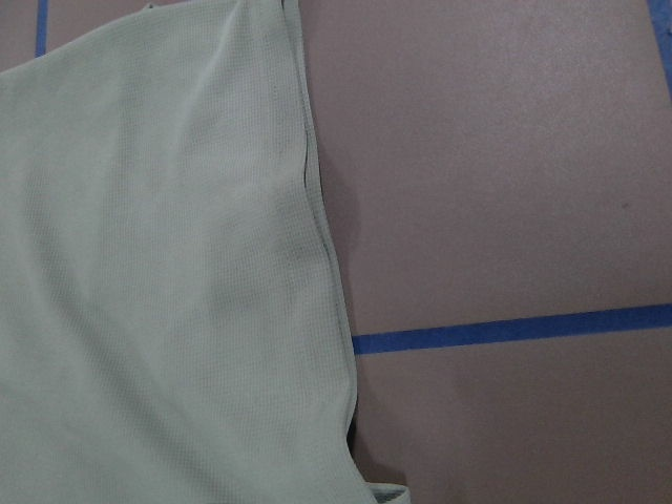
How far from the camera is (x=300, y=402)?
249 mm

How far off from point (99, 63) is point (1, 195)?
4.75 inches

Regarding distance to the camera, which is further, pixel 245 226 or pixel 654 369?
pixel 245 226

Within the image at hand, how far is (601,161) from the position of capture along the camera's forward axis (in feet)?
0.77

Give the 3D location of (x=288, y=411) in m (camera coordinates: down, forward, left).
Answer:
(0.083, 0.250, 0.025)

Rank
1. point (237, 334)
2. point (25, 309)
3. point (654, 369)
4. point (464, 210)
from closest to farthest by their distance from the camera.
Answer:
point (654, 369)
point (464, 210)
point (237, 334)
point (25, 309)

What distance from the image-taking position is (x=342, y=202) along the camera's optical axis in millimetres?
271

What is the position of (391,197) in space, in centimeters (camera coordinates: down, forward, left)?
(-2.8, 26.2, -2.9)

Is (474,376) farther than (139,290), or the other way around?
(139,290)

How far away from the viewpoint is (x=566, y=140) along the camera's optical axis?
240 millimetres

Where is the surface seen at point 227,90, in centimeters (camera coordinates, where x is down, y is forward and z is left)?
(-10.1, 30.9, 7.0)

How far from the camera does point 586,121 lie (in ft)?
0.78

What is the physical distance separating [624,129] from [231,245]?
0.21 m

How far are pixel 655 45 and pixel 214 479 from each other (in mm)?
313

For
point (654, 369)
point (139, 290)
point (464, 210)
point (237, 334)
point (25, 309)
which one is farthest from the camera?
point (25, 309)

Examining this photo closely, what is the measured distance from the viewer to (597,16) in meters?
0.25

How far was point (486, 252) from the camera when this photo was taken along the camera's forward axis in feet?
0.79

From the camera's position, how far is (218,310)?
0.28 meters

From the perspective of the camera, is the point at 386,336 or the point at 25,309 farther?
the point at 25,309

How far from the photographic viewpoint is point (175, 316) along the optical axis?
0.29m

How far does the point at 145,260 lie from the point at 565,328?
0.24 meters

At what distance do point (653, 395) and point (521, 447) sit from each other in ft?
0.20

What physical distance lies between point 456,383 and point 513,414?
29mm
